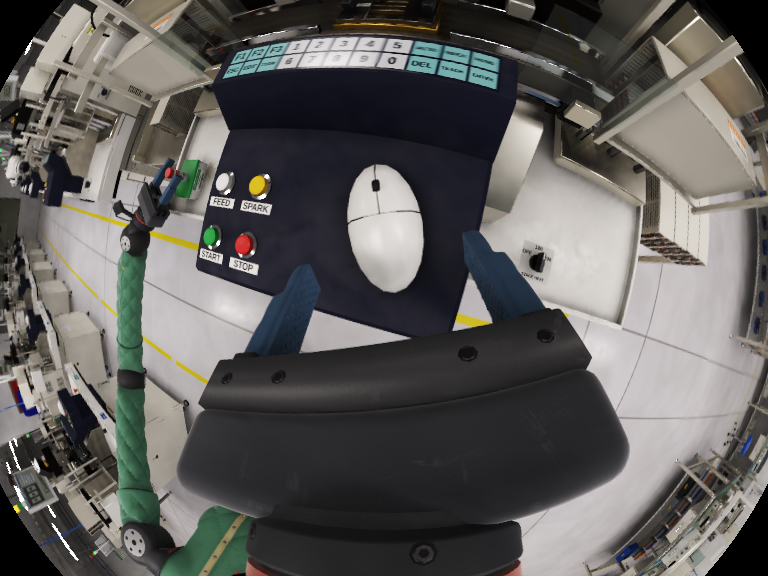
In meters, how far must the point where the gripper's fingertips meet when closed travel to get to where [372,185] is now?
0.071

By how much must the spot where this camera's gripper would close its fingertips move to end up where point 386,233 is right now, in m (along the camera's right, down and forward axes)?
(0.000, -0.024, 0.035)

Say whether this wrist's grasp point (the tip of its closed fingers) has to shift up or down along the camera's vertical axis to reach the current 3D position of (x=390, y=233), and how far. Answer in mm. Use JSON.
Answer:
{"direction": "up", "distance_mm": 24}

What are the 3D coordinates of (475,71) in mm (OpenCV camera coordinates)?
(72, -169, 145)

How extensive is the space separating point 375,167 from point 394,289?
10.1cm

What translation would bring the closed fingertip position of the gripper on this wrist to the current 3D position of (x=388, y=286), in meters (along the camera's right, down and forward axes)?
(0.002, 0.014, 0.054)

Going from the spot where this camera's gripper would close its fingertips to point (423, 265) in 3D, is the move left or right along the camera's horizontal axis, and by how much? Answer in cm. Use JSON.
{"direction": "right", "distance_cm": 3.2}

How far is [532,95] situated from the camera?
7.89 inches

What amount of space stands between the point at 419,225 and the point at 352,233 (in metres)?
0.053

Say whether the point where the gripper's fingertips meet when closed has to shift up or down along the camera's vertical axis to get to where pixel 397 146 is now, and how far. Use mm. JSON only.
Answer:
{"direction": "up", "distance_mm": 113}

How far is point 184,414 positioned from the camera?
1606mm

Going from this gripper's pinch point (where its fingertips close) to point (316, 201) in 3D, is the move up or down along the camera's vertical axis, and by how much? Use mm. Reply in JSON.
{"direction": "up", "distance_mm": 65}

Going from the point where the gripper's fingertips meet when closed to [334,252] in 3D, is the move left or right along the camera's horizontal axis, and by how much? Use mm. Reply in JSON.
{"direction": "left", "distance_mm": 46}

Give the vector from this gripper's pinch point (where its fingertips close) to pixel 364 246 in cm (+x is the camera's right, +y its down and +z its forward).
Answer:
(-1.7, -1.6, 4.2)

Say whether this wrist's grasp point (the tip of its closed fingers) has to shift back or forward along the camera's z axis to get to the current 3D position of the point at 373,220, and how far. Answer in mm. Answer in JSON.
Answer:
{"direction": "forward", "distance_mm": 35}

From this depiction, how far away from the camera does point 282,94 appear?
0.186 meters

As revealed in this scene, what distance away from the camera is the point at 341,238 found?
0.746 ft

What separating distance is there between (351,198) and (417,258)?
7.2cm

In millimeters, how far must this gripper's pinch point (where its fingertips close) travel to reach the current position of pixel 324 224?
104

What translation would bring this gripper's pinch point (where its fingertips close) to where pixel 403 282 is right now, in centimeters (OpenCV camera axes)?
(1.4, 1.1, 5.3)
